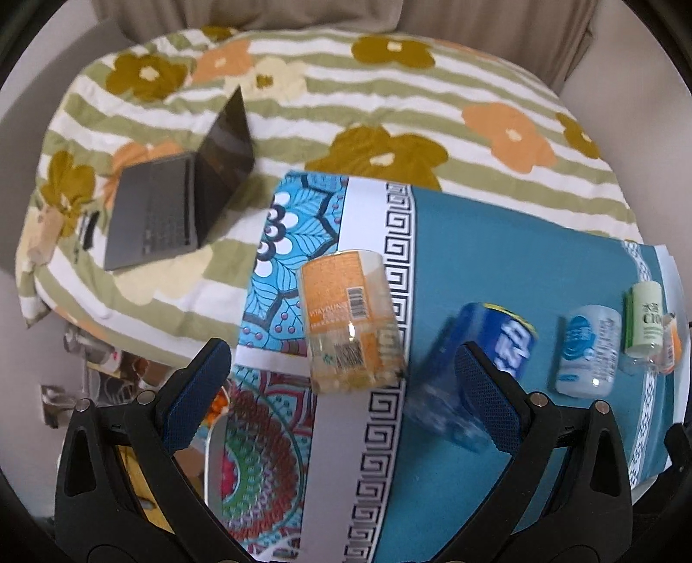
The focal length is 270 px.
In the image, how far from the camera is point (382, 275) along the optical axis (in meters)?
0.161

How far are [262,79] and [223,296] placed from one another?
24.11 inches

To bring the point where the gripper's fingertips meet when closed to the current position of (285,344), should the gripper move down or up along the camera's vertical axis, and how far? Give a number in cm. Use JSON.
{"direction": "down", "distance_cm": 2.3}

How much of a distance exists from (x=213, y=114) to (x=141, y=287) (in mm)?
449

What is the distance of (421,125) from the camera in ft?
1.734

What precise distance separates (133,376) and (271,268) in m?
1.004

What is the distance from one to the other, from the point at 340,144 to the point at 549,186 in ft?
1.694

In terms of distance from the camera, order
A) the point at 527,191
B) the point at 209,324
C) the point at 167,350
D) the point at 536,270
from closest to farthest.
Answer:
the point at 536,270 → the point at 209,324 → the point at 167,350 → the point at 527,191

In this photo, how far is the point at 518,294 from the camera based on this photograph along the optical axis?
20.5 cm

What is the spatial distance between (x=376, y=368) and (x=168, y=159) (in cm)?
65.5

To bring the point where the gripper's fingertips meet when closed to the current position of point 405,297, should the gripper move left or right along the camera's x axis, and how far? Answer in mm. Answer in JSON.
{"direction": "right", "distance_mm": 49}

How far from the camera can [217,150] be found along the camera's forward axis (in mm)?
449

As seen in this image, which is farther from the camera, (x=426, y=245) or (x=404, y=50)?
(x=404, y=50)

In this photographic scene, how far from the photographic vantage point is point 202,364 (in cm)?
8.7

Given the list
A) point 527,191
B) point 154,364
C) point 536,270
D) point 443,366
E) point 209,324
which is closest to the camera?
point 443,366

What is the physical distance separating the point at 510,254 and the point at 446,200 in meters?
0.083

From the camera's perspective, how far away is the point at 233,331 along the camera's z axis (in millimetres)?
404

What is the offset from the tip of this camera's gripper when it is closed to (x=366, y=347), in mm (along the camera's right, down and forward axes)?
(13, 8, 5)

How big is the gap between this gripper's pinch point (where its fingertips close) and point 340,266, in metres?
0.040

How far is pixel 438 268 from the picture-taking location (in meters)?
0.213

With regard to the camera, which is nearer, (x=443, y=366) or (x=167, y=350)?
(x=443, y=366)

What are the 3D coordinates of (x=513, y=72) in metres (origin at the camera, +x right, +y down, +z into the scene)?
(0.666, -0.759, 0.670)

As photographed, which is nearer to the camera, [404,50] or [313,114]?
[313,114]

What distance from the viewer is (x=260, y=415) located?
0.552ft

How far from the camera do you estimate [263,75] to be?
23.82 inches

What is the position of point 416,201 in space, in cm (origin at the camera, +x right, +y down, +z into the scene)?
(6.8, -6.1, 23.9)

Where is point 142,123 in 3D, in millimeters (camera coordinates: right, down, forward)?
(-565, -403, 506)
